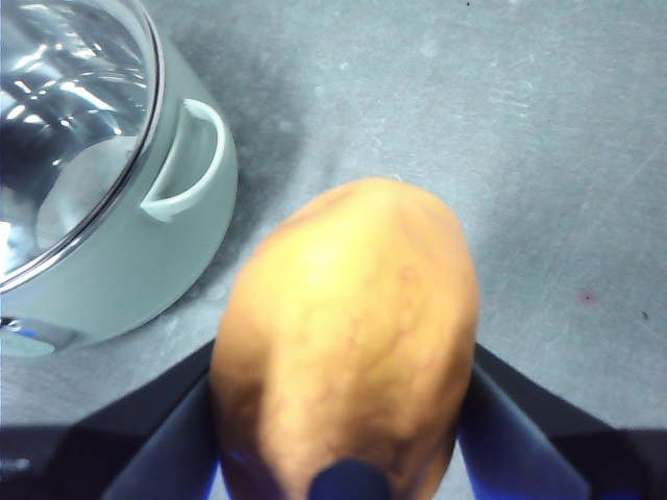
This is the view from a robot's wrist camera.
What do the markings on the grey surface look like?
Faint scuffs and small specks

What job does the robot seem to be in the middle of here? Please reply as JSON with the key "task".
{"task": "holding or moving an orange-brown, potato-like item near a pot"}

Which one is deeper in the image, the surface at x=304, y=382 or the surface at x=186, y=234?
The surface at x=186, y=234.

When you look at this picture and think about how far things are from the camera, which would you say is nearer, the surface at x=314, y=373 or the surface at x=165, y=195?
The surface at x=314, y=373.

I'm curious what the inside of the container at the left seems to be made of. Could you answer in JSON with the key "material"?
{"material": "shiny metal"}

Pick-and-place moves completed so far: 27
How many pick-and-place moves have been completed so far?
So far, 27 pick-and-place moves have been completed.

